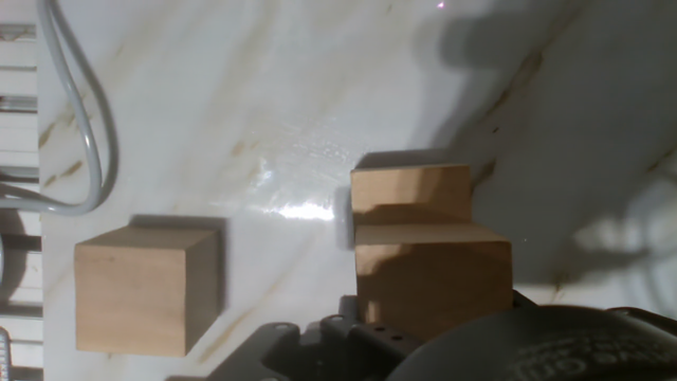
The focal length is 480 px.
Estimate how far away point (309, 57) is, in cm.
29.3
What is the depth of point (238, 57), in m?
0.295
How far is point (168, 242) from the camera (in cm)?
26.7
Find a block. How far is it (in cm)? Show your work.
Location: (146, 269)
Edge pixels: (75, 291), (218, 291)
Apparent size = 218 - 75 = 143 px
Physical size ≈ 7.9 cm
Distance from the camera = focal length × physical size / apparent size = 480 × 7.9 / 143 = 26.5 cm
